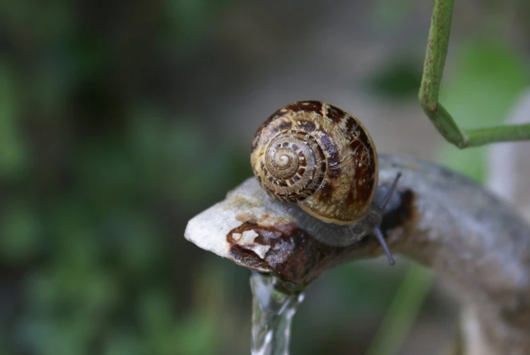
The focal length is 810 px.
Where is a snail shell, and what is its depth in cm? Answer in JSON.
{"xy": [317, 161], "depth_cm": 18.6}
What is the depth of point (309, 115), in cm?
18.4
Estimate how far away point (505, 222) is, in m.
0.19
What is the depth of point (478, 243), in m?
0.19
